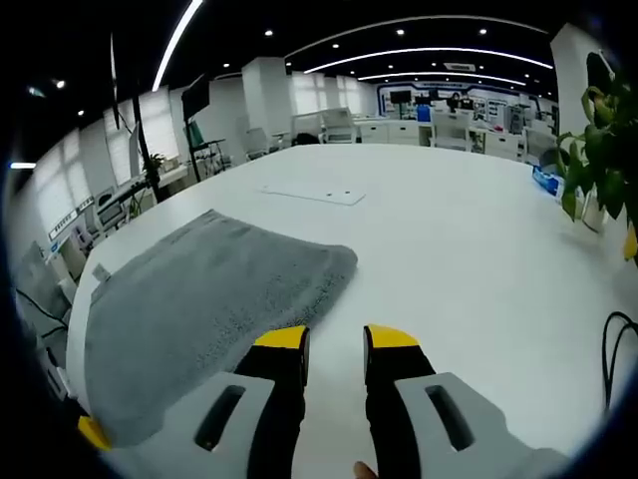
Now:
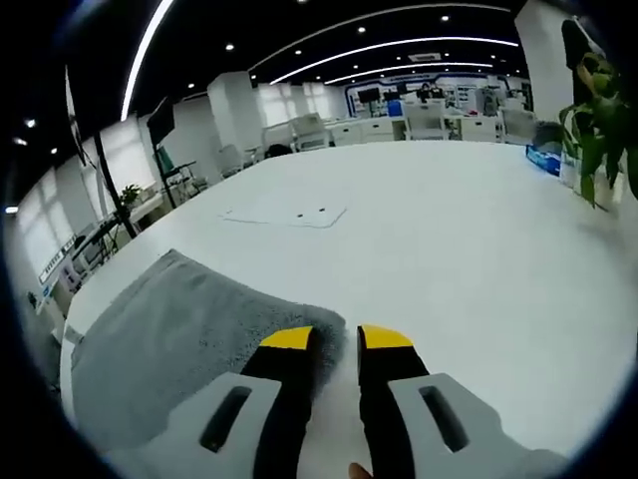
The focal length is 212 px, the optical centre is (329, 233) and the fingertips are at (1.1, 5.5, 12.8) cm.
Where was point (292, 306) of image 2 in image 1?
[325, 254]
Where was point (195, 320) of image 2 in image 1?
[241, 258]
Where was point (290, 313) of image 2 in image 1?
[322, 264]
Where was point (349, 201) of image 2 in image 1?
[370, 188]
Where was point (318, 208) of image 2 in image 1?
[344, 190]
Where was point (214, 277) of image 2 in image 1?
[258, 229]
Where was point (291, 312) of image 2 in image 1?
[323, 262]
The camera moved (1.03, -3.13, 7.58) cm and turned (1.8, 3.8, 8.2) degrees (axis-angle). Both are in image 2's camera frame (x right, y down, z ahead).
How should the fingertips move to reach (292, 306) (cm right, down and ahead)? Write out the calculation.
In image 1: (325, 254)
Lens distortion: too large to triangulate
Depth by eye ~ 15.5 cm
Right of the camera ~ -2.9 cm
Down from the camera ~ 5.7 cm
Offset = (right, down, depth) - fingertips = (-2.9, 5.7, 15.5) - (1.1, 5.5, 12.8) = (-4.0, 0.2, 2.7) cm
Between the fingers? no
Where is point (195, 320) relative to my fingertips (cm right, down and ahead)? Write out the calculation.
In image 1: (241, 258)
Lens distortion: too large to triangulate
Depth by eye ~ 16.6 cm
Right of the camera ~ -13.3 cm
Down from the camera ~ 8.7 cm
Offset = (right, down, depth) - fingertips = (-13.3, 8.7, 16.6) - (1.1, 5.5, 12.8) = (-14.4, 3.2, 3.8) cm
Between the fingers? no
